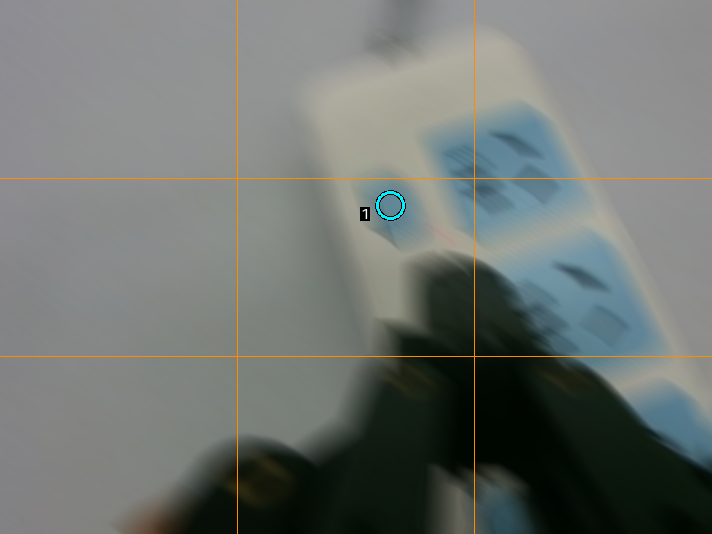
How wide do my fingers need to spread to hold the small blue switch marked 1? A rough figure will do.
1 cm
